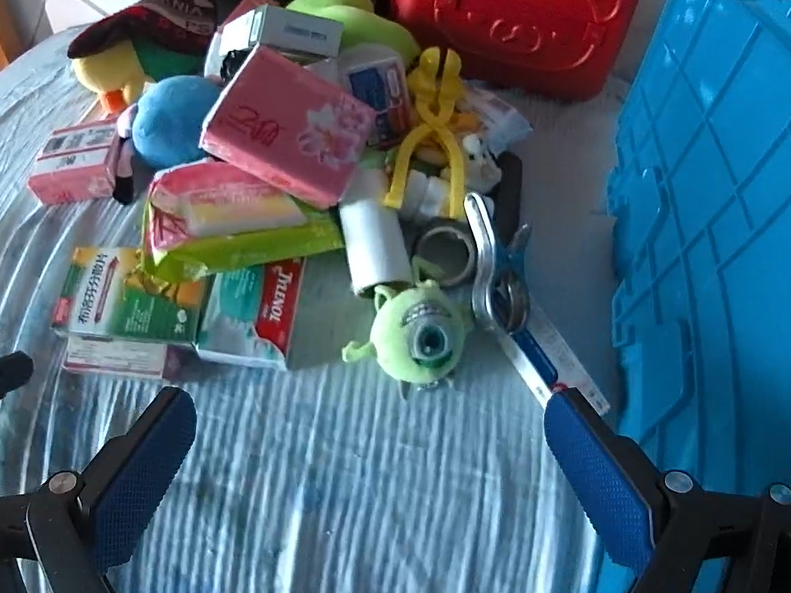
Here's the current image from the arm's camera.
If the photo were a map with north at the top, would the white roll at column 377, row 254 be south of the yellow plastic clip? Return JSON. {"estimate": "yes"}
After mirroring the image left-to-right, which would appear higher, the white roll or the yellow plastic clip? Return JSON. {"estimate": "the yellow plastic clip"}
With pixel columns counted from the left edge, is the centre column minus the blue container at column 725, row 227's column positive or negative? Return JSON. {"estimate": "negative"}
